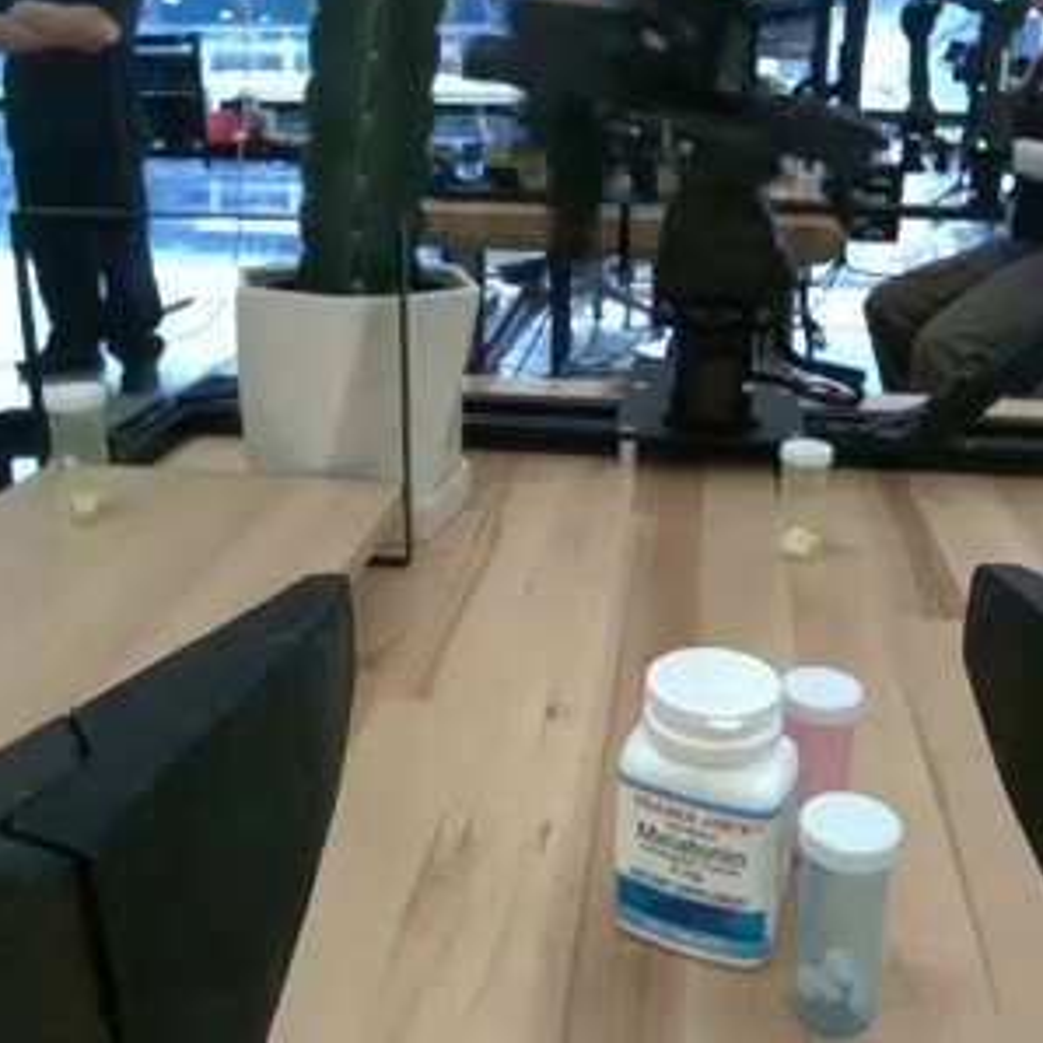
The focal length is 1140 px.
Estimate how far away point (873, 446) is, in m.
0.757
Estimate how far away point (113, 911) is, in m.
0.061
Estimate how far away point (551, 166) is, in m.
0.490
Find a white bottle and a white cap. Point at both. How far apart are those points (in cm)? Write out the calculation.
White bottle: at (705, 768), depth ≈ 31.4 cm
White cap: at (852, 831), depth ≈ 29.6 cm
Difference in the image plane ≈ 3.8 cm
Depth difference = 31.4 − 29.6 = 1.8 cm
Total distance = √(difference in the image plane² + depth difference²) = √(3.8² + 1.8²) = 4.2 cm
